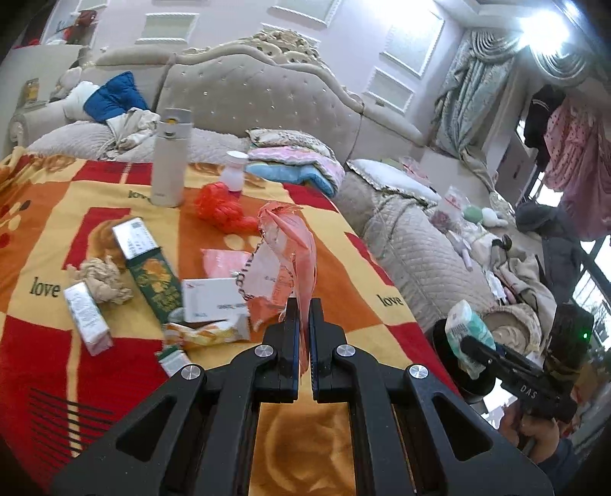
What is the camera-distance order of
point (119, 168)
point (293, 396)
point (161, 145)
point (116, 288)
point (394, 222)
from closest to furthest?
point (293, 396) < point (116, 288) < point (161, 145) < point (119, 168) < point (394, 222)

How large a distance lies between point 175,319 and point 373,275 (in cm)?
33.3

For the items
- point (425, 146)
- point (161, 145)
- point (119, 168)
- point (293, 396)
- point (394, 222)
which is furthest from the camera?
point (425, 146)

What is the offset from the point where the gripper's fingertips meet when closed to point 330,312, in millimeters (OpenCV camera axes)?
(38, 49, 173)

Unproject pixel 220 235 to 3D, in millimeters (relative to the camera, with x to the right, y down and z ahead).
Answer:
(-128, -21, 356)

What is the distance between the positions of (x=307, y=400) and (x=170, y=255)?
0.247 meters

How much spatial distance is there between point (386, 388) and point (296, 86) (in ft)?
5.540

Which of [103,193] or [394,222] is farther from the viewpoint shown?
[394,222]

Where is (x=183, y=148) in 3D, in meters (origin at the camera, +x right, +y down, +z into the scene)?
(-0.193, -0.164, 0.323)

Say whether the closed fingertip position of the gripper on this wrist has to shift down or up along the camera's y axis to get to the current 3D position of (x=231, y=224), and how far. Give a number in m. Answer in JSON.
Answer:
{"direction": "up", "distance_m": 0.073}

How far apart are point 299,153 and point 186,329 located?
1.019m

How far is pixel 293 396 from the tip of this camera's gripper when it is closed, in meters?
0.065

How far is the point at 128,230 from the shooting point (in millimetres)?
258

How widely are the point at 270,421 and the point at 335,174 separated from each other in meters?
1.097

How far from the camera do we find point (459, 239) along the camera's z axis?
101.9cm

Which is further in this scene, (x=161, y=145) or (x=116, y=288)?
(x=161, y=145)

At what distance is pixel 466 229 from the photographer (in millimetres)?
1133

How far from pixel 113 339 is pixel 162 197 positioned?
26.1 cm

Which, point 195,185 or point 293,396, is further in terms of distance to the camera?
point 195,185

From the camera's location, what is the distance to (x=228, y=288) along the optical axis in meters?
0.234

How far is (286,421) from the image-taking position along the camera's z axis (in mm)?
173

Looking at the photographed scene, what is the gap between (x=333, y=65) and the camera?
143.4 cm

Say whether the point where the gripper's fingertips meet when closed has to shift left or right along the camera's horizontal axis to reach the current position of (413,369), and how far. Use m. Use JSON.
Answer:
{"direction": "right", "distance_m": 0.037}

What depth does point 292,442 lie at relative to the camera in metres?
0.156

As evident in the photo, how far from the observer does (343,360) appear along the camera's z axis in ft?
0.238

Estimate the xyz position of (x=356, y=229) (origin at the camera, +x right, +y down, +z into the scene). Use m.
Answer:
(0.314, -0.115, 1.323)

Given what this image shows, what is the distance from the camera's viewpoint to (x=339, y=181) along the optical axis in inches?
43.96
